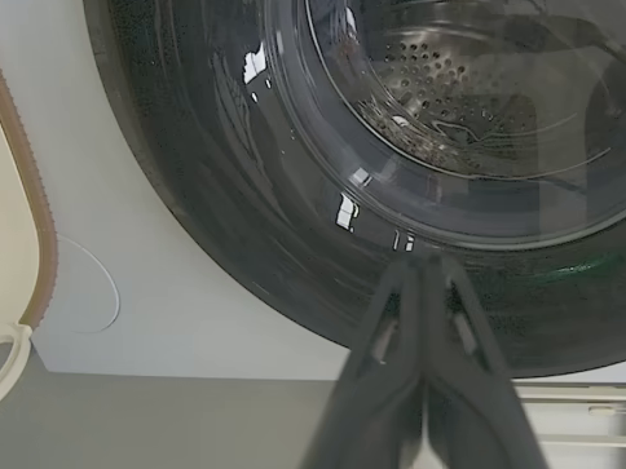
Estimate, in the real 3D scene, the distance from the spot at 572,43 to the spot at 111,156. Give it in millimetres. Roughly is fine.

324 mm

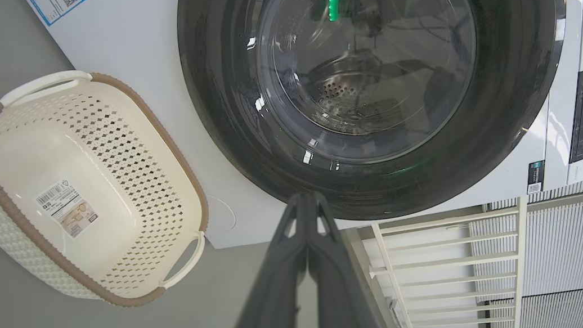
Estimate, in the real 3D scene, the distance from the spot at 117,7 to the spot at 22,30. Give it in millimetres. Roughly is fine.

165 mm

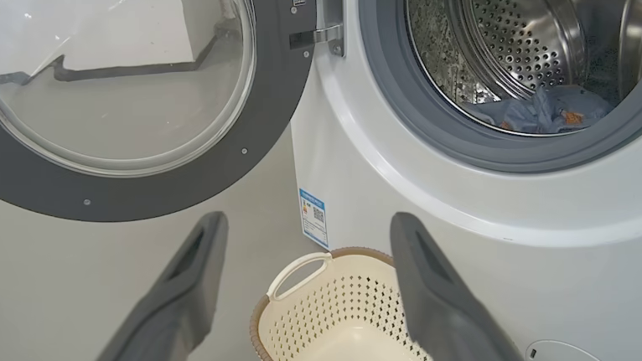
Estimate, in the real 3D scene, the distance from the spot at 351,208 to the spot at 396,134. Give it in millimetres. Roughly is fine.

155 mm

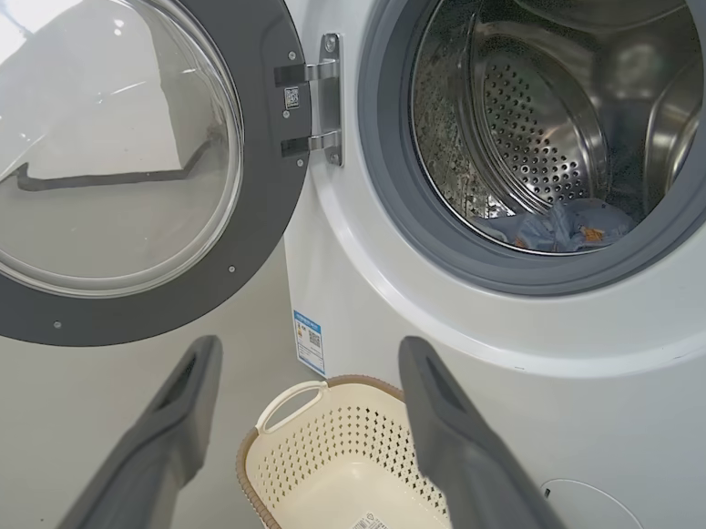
Estimate, in the real 3D scene, the distance from the spot at 331,382 to the spot at 370,186. Give it in millimetres. Roughly is fine.

243 mm

